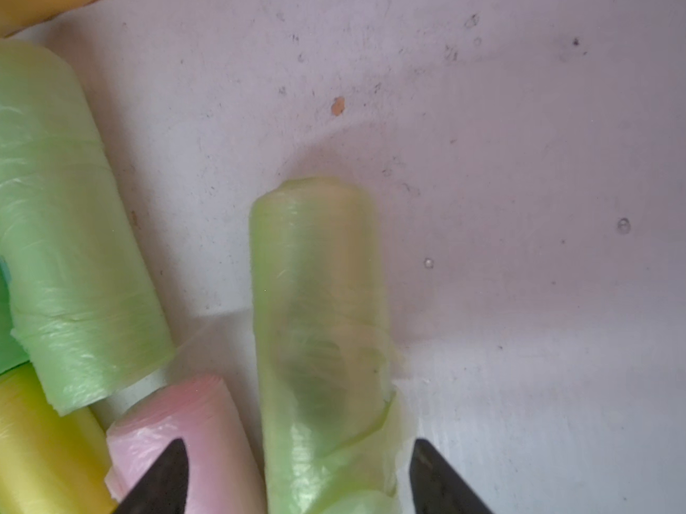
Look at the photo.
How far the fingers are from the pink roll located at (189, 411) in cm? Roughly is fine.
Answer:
6
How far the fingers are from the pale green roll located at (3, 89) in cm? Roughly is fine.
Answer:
16
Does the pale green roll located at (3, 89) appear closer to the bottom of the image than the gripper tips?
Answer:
no
